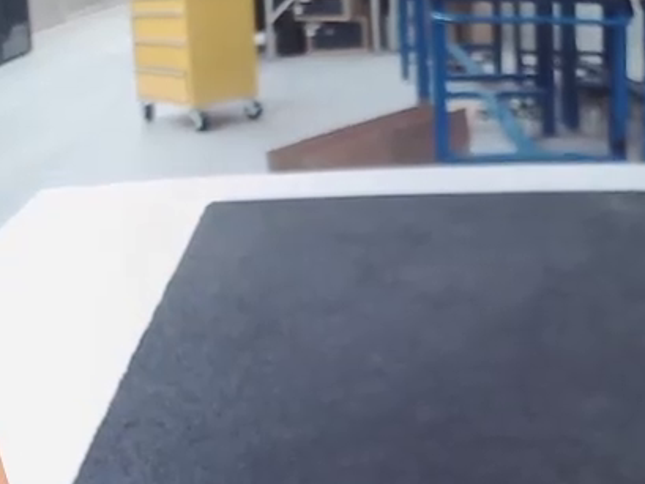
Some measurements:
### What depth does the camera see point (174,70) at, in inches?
200.7 in

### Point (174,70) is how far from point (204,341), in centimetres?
465.7 cm

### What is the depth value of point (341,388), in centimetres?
57.2 cm

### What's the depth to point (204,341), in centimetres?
64.9 cm

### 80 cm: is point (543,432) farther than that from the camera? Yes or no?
no

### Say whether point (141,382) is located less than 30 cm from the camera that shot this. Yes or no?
no

